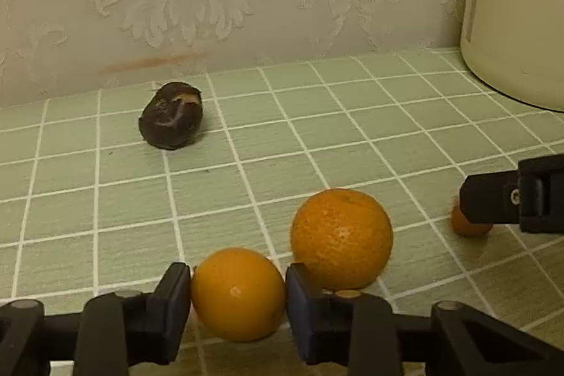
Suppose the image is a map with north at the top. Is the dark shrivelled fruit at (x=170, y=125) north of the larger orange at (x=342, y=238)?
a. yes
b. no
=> a. yes
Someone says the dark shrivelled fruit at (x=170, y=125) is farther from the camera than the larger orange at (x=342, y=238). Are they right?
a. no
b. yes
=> b. yes
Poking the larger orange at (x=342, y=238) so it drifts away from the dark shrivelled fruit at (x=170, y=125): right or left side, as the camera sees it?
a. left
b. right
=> a. left
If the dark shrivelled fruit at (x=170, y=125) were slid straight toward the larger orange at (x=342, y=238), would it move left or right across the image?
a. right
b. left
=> a. right
